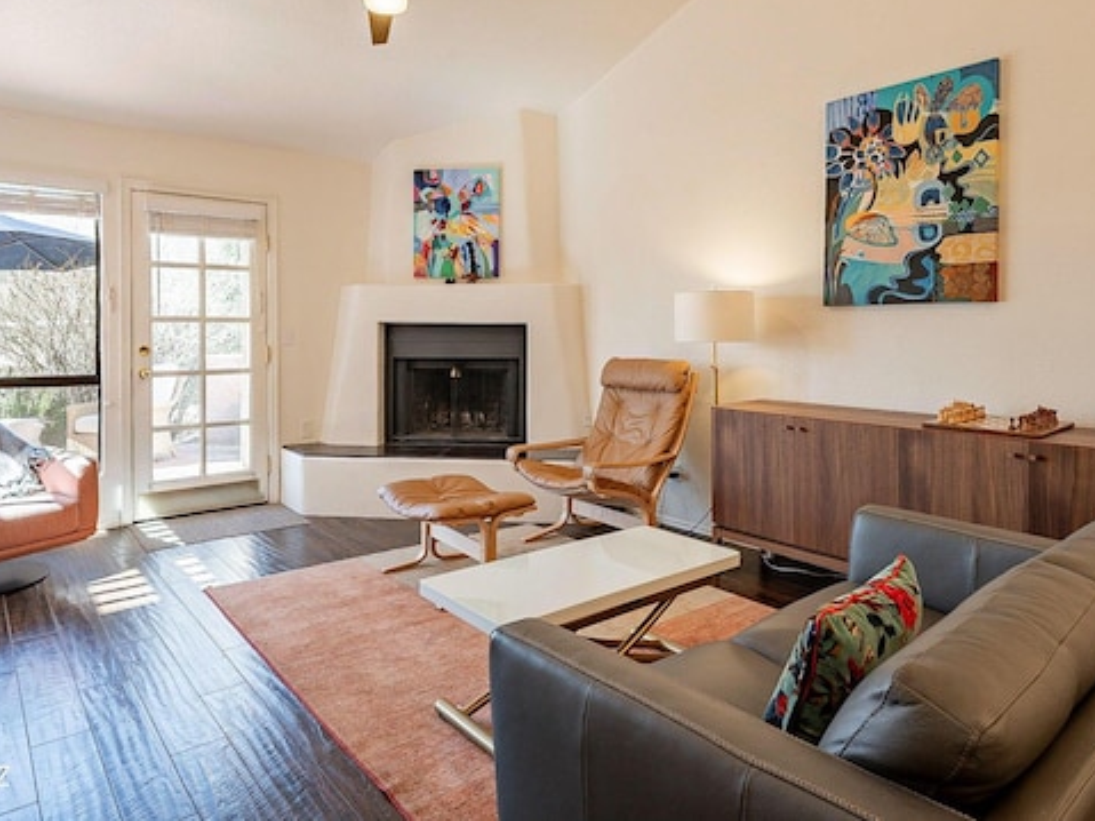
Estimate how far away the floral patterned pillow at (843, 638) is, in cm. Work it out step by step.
Edges: (913, 563), (768, 723)
True size ≈ 33.6 cm
Size in pixels = √((913 - 768)² + (723 - 563)²) = 216 px
Focal length ≈ 750 px
Depth = focal length × true size / size in pixels = 750 × 33.6 / 216 = 116.7 cm
